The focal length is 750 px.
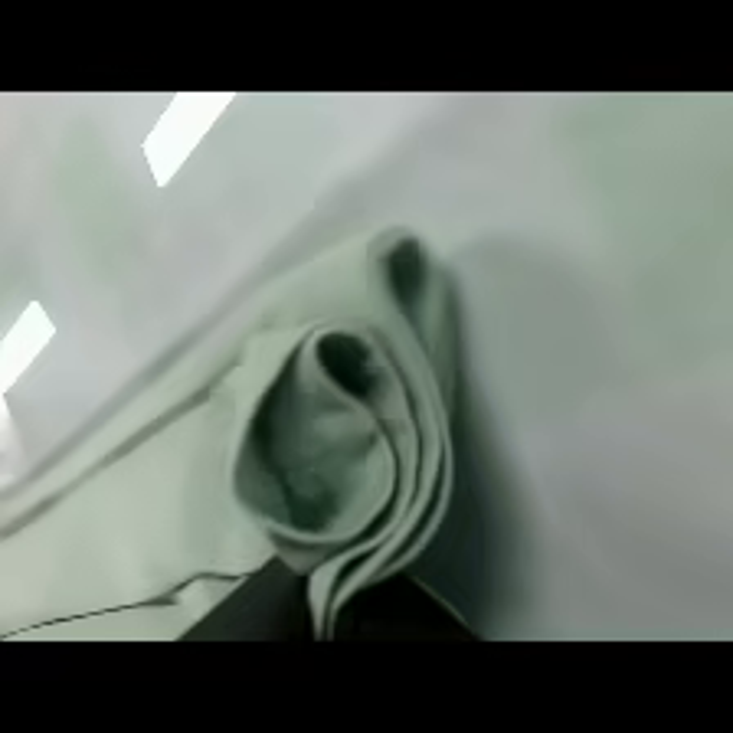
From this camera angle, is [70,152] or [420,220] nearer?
[420,220]

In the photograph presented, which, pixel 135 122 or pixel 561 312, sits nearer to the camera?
pixel 561 312

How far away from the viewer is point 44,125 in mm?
237

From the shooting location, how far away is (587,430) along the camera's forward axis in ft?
0.425

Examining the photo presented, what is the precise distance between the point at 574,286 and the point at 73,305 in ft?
0.617

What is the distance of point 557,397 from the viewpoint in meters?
0.132

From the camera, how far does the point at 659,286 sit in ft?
0.374

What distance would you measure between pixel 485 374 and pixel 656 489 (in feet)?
0.122

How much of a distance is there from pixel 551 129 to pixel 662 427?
0.051 m

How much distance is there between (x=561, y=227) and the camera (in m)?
0.123

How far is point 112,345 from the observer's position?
9.76 inches

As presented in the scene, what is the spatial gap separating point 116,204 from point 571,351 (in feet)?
0.483

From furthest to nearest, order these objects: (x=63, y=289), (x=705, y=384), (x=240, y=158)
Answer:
1. (x=63, y=289)
2. (x=240, y=158)
3. (x=705, y=384)

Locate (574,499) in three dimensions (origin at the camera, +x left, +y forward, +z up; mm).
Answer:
(-46, 135, -17)

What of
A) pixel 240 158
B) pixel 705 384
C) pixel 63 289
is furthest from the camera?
pixel 63 289

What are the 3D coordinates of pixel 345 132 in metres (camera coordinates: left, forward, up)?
(-0.005, 0.149, 0.055)

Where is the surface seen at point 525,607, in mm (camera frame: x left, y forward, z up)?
(-42, 153, -41)

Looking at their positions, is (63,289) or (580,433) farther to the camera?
(63,289)

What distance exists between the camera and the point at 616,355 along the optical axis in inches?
4.81

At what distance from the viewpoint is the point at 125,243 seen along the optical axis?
0.733 ft

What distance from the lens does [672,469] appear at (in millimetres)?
121

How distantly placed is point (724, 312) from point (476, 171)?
4.7 centimetres
